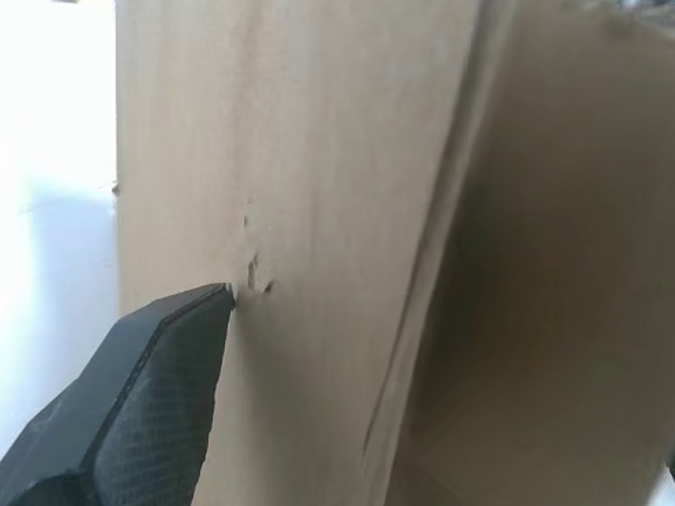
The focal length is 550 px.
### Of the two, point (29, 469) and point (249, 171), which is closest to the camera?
point (29, 469)

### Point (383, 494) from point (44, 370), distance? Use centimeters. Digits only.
15

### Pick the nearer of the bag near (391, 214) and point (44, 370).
bag near (391, 214)

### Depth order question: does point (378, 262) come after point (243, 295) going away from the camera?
No.

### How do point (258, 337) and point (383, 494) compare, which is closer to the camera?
point (383, 494)

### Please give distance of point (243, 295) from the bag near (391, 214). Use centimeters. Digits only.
4

